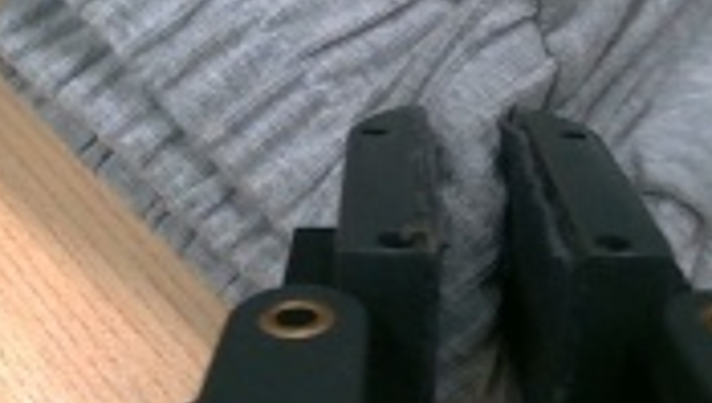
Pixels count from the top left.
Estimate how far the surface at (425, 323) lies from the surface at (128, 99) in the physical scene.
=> 0.069 metres.
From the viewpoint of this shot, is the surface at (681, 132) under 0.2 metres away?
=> Yes.
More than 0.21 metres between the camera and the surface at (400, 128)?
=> No.
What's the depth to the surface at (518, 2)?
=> 0.117 metres.
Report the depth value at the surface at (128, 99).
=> 0.127 metres.
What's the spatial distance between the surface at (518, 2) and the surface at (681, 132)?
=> 0.030 metres.
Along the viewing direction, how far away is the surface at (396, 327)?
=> 0.075 metres.
